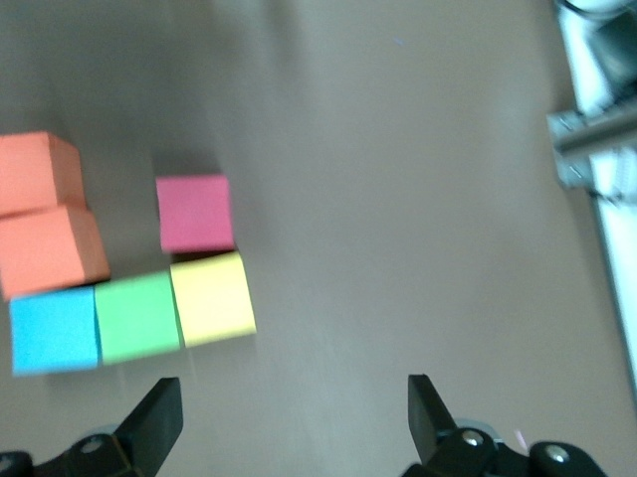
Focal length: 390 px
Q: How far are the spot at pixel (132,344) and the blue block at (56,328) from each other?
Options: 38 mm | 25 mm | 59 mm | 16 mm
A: 59 mm
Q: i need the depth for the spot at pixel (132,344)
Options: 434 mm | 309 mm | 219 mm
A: 309 mm
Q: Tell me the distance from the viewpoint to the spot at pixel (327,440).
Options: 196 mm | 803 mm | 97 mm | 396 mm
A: 396 mm
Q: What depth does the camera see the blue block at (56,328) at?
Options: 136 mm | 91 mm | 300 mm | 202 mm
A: 300 mm
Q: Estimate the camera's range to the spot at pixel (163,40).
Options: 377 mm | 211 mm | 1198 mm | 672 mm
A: 377 mm
